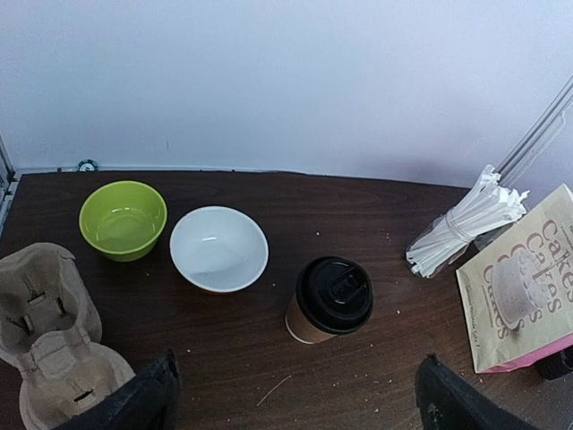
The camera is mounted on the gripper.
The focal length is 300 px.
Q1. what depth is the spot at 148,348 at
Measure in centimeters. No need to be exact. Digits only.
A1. 29

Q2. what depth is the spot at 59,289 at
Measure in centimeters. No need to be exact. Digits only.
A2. 23

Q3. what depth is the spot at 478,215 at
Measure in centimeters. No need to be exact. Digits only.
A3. 36

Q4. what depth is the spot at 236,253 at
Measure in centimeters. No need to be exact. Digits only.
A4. 38

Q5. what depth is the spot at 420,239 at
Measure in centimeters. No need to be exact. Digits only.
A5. 48

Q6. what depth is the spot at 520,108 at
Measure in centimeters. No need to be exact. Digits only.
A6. 57

